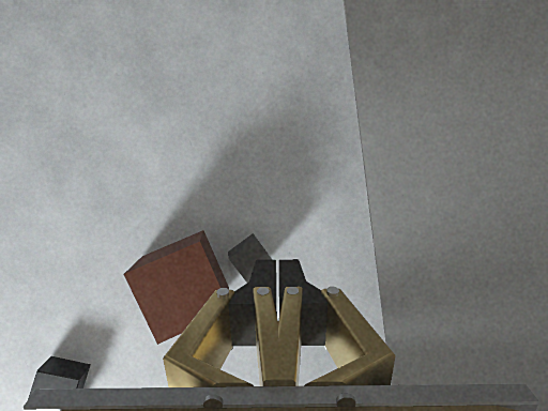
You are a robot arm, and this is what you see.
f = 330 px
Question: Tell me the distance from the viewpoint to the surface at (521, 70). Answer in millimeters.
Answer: 1214 mm

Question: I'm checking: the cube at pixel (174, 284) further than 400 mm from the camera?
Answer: no

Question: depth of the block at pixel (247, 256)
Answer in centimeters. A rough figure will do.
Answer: 27 cm

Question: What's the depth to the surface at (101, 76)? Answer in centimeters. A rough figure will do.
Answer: 27 cm

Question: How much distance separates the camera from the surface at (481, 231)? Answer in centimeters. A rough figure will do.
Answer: 123 cm

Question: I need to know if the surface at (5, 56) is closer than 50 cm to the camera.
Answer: yes

